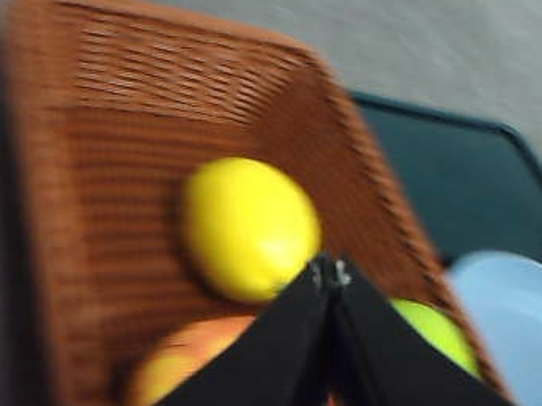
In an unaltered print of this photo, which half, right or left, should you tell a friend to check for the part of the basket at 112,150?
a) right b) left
b) left
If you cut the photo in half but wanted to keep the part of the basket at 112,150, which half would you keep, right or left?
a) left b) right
a) left
